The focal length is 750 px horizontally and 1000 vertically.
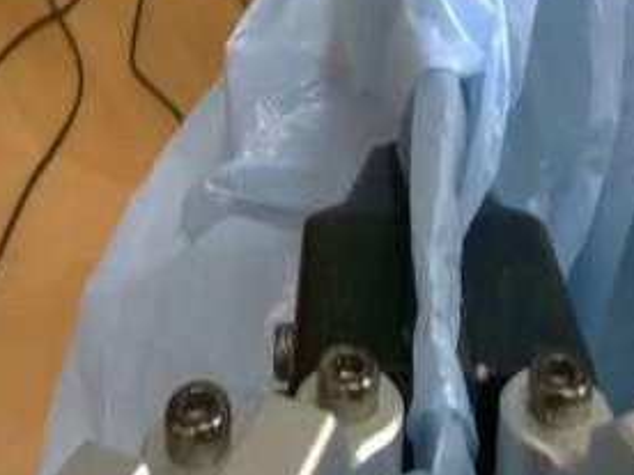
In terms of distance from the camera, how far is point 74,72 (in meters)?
1.100

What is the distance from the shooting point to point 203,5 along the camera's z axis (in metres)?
1.256

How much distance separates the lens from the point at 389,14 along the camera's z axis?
0.384 ft

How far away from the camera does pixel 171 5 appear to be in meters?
1.229

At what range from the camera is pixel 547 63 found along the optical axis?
150mm

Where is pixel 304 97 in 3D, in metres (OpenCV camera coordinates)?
(-0.002, -0.020, 0.138)

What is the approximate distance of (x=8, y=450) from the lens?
2.792ft

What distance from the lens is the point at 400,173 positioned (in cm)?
11.4

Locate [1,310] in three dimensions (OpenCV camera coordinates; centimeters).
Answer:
(-37.8, 6.5, 91.4)

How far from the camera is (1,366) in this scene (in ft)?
2.909

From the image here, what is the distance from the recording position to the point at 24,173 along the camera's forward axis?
100.1 centimetres

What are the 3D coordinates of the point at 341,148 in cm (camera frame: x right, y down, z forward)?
(0.5, -1.2, 13.0)
